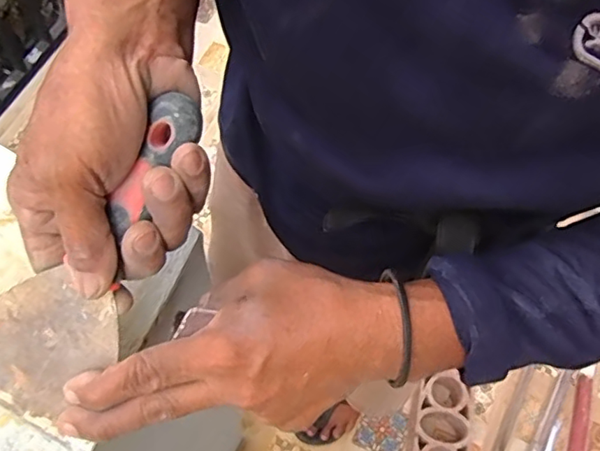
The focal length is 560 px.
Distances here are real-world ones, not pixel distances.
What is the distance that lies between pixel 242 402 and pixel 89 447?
0.095m

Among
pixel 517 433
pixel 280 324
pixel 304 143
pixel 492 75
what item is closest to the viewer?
pixel 492 75

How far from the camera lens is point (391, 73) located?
0.256m

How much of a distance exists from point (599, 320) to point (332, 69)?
19.3cm

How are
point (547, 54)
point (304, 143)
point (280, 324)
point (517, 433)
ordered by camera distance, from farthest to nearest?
point (517, 433)
point (304, 143)
point (280, 324)
point (547, 54)

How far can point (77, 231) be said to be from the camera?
0.855 ft

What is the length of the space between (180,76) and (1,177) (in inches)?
7.47

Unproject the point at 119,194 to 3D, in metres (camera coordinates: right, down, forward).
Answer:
(-0.089, -0.015, 0.276)

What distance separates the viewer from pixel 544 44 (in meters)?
0.200

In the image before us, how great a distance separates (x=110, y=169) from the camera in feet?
0.841

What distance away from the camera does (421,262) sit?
45.4 cm

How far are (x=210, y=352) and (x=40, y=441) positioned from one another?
12.0 centimetres

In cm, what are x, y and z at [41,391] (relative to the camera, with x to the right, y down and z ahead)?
(-14.4, 9.3, 30.7)

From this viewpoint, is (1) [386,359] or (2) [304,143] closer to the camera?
(1) [386,359]

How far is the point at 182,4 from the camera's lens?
29.8 cm

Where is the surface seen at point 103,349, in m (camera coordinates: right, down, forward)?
(-0.108, 0.068, 0.303)

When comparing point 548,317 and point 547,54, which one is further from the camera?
point 548,317

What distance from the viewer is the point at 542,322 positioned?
0.970 ft

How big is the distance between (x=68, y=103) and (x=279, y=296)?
14.0 cm

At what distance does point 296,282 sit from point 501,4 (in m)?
0.169

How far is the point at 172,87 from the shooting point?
0.276 m

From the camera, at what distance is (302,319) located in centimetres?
29.3

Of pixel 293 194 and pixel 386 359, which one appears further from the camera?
pixel 293 194
